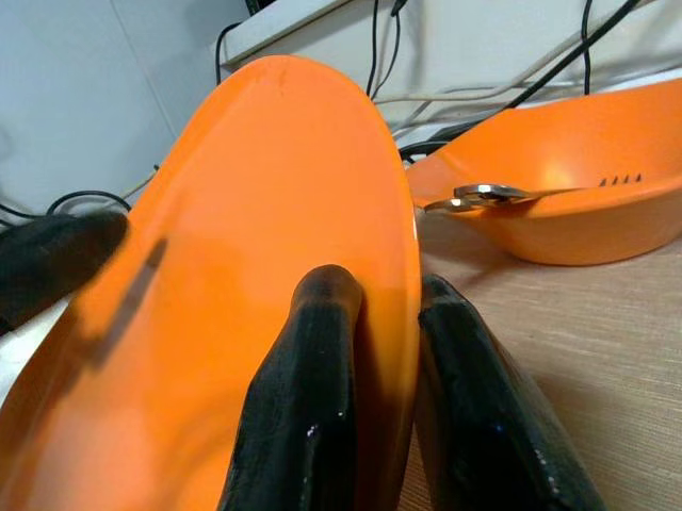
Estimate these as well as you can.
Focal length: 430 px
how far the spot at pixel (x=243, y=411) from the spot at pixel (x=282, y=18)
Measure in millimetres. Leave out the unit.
603
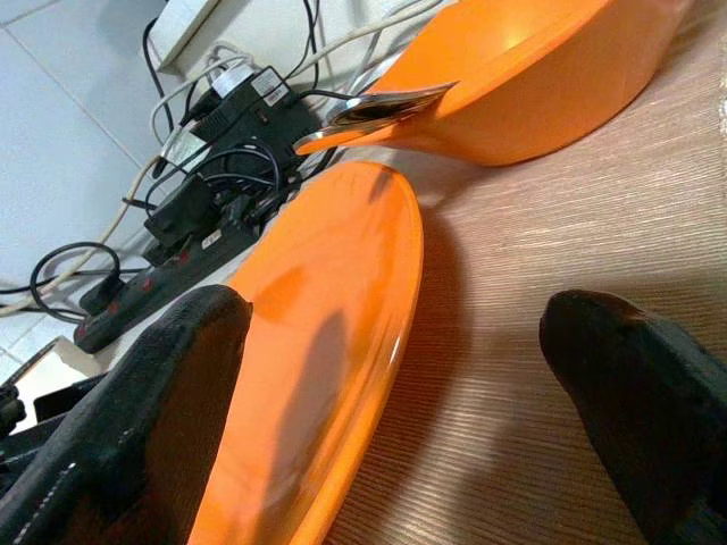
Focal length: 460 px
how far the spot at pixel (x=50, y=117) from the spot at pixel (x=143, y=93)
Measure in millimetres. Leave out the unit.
123
